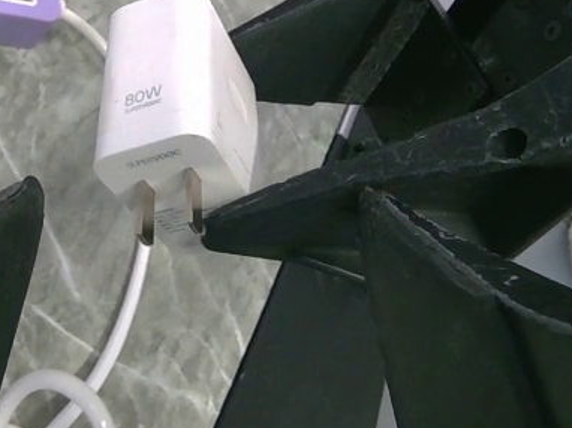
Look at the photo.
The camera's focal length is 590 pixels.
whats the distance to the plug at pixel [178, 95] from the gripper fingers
27 mm
